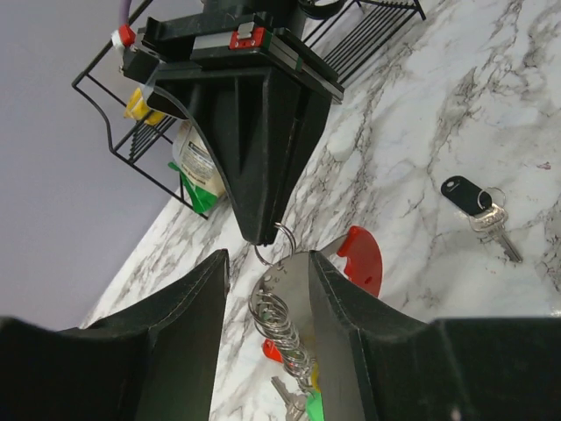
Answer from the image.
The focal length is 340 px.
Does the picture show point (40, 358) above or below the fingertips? below
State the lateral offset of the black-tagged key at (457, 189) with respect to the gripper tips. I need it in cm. 15.3 to the right
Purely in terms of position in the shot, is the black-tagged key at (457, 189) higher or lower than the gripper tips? higher
